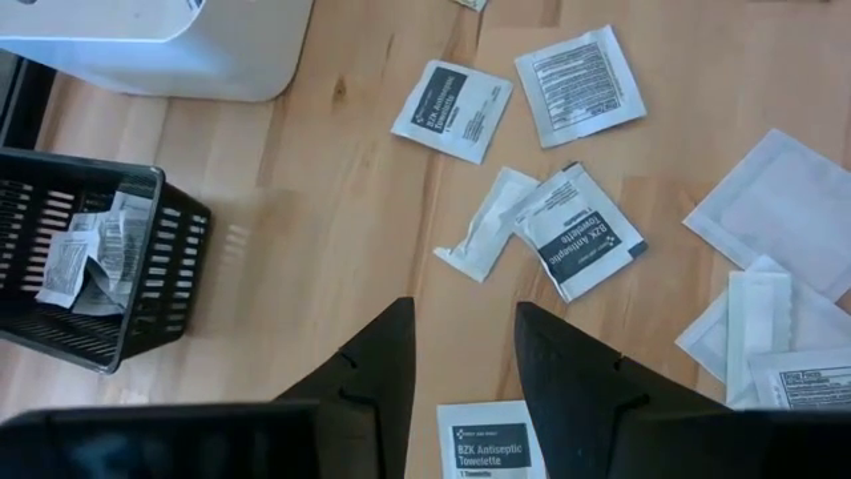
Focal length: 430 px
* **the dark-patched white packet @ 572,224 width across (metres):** 0.044
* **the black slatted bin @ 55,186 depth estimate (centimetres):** 30.4
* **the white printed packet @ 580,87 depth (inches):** 8.8
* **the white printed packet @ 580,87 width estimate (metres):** 0.051
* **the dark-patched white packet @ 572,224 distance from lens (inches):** 8.4
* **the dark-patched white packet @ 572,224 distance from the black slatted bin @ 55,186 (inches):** 13.8
